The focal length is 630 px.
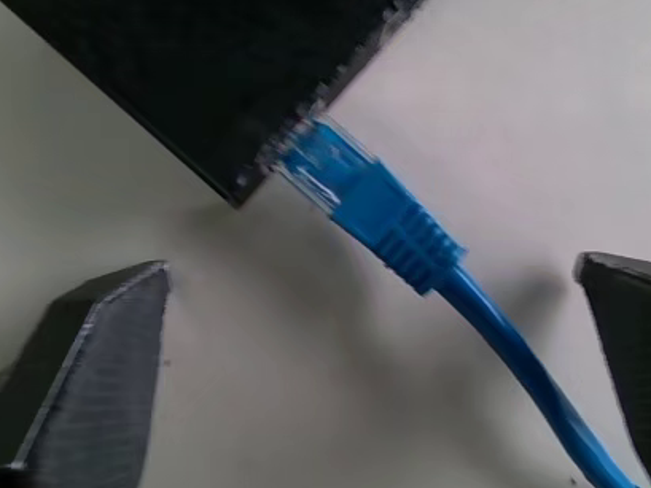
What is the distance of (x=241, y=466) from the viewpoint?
0.102 m

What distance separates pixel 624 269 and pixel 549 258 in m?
0.023

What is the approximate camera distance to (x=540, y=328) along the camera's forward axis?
0.109 metres

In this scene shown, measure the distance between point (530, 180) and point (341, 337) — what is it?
44 mm

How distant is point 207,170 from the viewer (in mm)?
86

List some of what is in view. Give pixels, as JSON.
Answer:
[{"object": "cable", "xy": [456, 272]}]

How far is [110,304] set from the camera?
3.05 inches

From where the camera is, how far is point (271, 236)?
10.5cm

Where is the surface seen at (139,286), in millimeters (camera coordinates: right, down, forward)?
(-26, 6, 86)

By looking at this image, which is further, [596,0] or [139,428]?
[596,0]

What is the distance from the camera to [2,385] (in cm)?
6.5

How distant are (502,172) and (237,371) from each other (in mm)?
57

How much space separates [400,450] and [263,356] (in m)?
0.027

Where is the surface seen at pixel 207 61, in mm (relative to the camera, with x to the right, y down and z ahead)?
(-16, -25, 87)

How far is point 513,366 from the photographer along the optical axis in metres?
0.099

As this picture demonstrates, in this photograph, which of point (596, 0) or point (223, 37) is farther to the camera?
point (596, 0)

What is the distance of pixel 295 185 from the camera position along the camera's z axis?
9.5 cm
